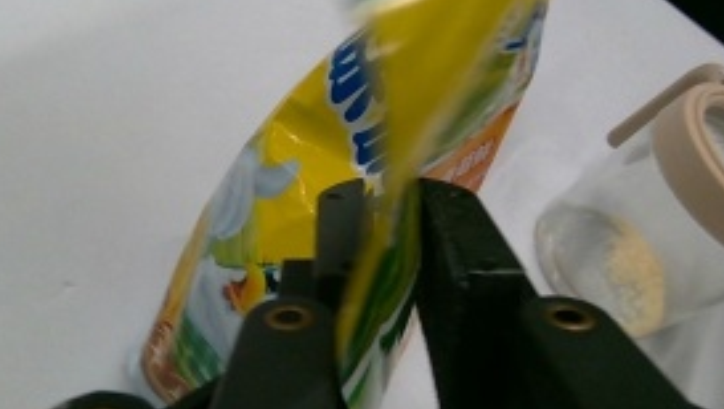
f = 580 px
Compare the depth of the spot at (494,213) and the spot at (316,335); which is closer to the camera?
Of the spot at (494,213) and the spot at (316,335), the one in front from the camera's view is the spot at (316,335).
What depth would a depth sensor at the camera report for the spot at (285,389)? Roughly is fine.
The distance from the camera to the spot at (285,389) is 0.06 m.
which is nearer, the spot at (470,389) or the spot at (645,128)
Of the spot at (470,389) and the spot at (645,128), the one in front from the camera's view is the spot at (470,389).
